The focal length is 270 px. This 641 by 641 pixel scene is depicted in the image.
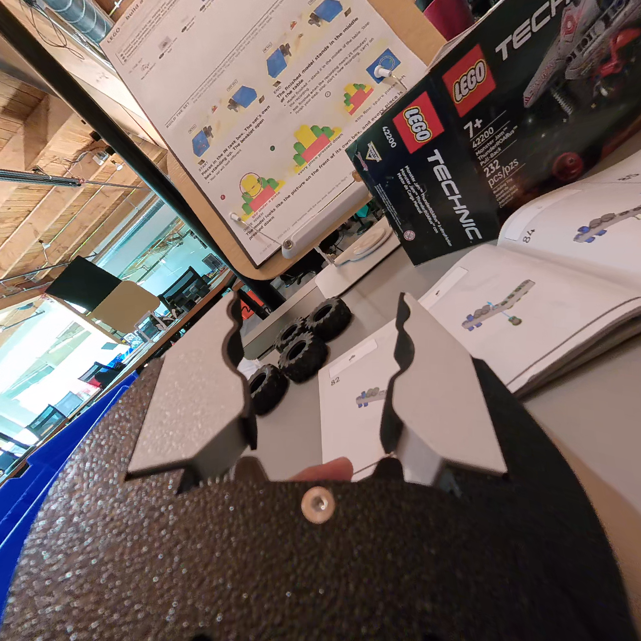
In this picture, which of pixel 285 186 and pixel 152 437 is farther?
pixel 285 186

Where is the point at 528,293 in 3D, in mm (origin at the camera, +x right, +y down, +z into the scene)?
(123, -16, 159)

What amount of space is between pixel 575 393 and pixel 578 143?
21.5 centimetres

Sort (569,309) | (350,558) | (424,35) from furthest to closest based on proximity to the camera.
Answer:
(424,35) → (569,309) → (350,558)

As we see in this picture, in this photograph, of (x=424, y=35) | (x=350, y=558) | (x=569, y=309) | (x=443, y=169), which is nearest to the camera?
(x=350, y=558)

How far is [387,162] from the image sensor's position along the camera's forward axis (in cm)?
24.0

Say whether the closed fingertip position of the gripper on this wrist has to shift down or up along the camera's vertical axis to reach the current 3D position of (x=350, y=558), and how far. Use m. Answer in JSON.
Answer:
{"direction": "down", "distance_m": 0.053}

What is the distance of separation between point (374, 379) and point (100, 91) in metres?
4.391

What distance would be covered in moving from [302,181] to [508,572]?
1.152 ft

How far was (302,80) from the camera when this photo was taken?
31.8 cm

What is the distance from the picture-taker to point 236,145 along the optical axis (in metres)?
0.338

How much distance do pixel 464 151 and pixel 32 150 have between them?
520.7 cm

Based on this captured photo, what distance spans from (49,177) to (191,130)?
4.916 meters

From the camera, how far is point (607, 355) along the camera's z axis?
123 mm

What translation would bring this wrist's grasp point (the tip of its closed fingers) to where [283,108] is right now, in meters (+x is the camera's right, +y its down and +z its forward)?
(-0.045, -0.241, 0.172)

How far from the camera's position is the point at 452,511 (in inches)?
1.94

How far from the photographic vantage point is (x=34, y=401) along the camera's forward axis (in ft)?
15.252

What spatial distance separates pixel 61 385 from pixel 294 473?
660.0 centimetres

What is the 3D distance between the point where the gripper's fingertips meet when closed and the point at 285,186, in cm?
23.3

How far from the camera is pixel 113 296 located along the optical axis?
1.615 m

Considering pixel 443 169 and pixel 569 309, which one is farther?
pixel 443 169

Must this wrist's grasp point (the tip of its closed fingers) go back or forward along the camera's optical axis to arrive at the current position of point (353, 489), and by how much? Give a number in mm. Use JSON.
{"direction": "back", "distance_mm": 100}

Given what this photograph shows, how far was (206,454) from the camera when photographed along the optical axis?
0.063m

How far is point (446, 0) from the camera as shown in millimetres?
349

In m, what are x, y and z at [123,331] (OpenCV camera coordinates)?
(-1.247, 0.069, 1.702)

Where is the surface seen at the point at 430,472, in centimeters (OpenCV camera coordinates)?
(2.6, 3.6, 6.4)
